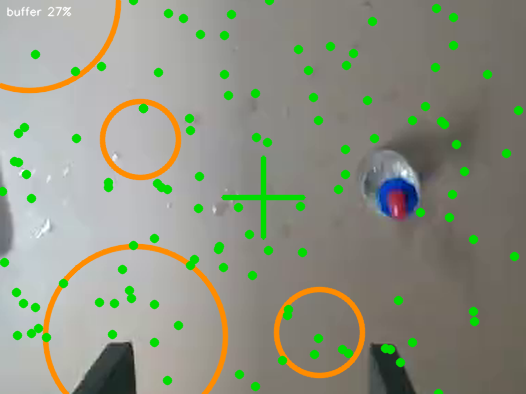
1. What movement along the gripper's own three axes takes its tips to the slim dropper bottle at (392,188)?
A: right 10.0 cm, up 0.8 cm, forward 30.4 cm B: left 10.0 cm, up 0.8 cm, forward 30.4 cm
A
